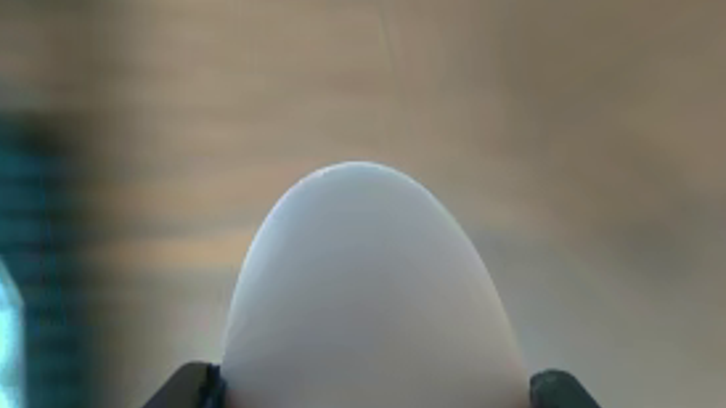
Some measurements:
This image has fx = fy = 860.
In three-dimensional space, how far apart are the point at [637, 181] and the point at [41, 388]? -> It comes to 24.5 centimetres.
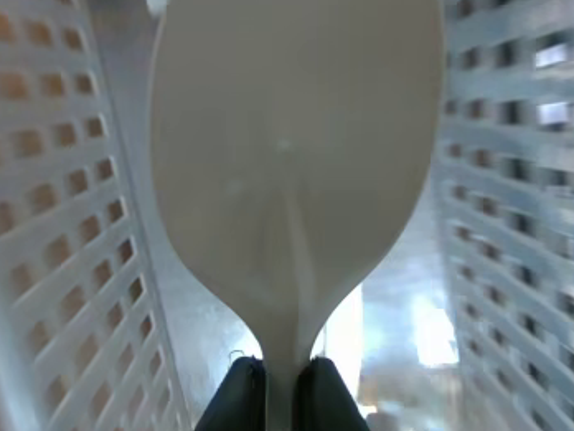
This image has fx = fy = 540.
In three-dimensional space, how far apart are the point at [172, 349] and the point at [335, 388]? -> It comes to 13.2 centimetres.
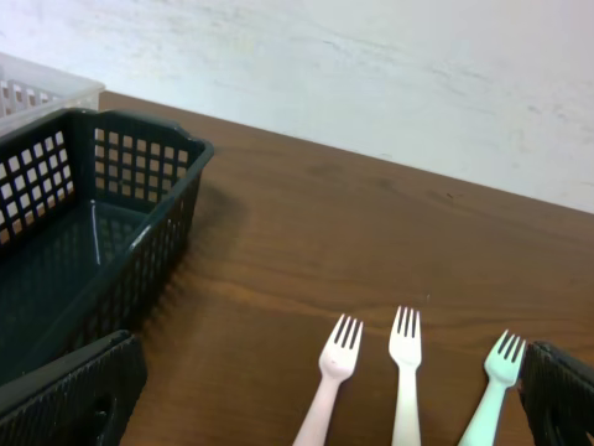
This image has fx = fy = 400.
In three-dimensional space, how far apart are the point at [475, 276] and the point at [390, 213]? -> It comes to 12.4 centimetres.
